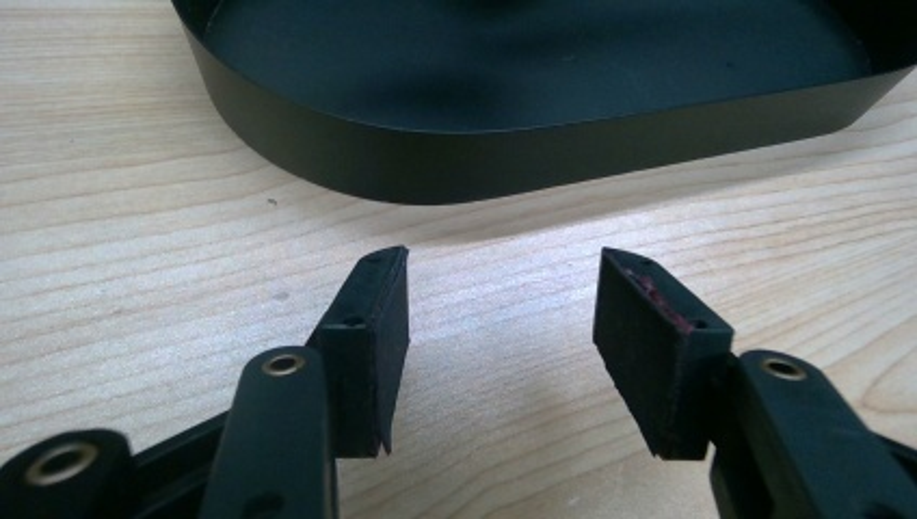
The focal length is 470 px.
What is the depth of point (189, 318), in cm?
11.4
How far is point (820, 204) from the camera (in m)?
0.17
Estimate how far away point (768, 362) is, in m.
0.07
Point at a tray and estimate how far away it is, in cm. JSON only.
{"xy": [520, 141], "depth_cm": 12.4}
